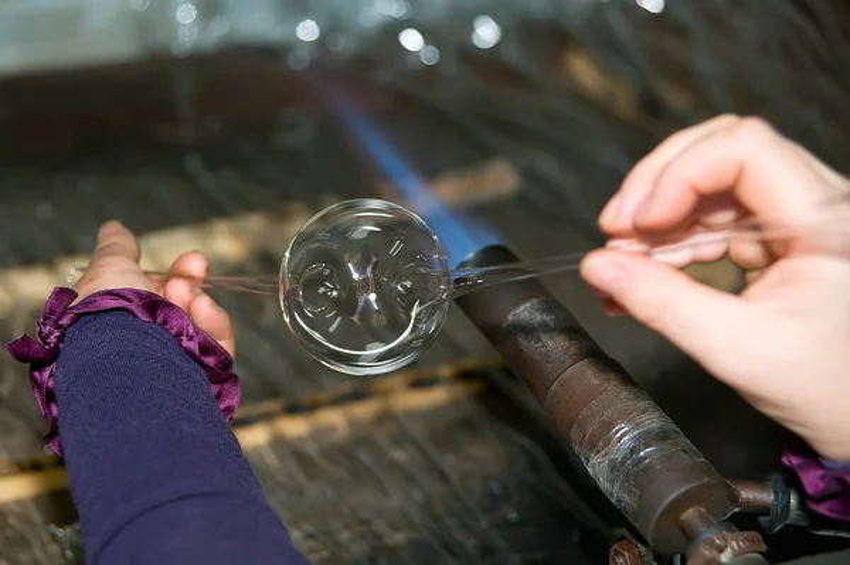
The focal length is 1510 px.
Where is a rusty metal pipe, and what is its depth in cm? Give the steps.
Position in the image: (598, 408)
Edge pixels: (468, 258), (692, 538)
Size in pixels = sqrt((692 - 468)^2 + (538 - 258)^2) = 359 px
Physical size: about 13.3 cm
Distance from the camera = focal length * physical size / size in pixels = 1510 * 13.3 / 359 = 55.9 cm
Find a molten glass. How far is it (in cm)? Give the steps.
Position in the image: (364, 286)
Edge pixels: (363, 374), (366, 200)
Size in pixels = sqrt((366 - 363)^2 + (374 - 200)^2) = 174 px
Physical size: about 7.1 cm
Distance from the camera = focal length * physical size / size in pixels = 1510 * 7.1 / 174 = 61.6 cm
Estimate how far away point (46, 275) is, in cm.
81.3
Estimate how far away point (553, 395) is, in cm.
57.6
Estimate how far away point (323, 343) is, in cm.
61.5
